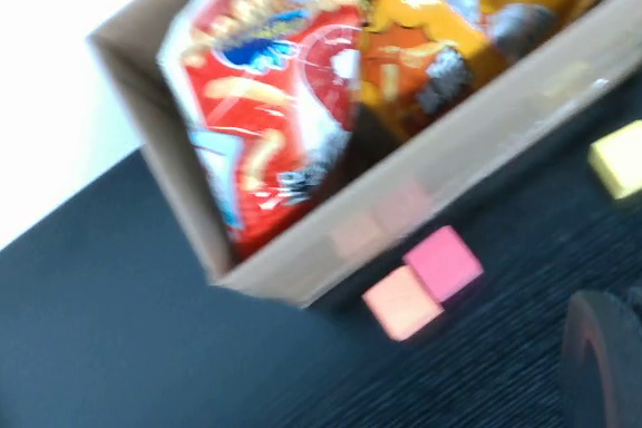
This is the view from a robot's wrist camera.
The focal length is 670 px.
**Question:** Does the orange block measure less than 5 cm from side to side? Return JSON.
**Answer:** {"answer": true}

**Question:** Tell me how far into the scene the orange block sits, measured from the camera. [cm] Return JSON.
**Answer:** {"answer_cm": 47.1}

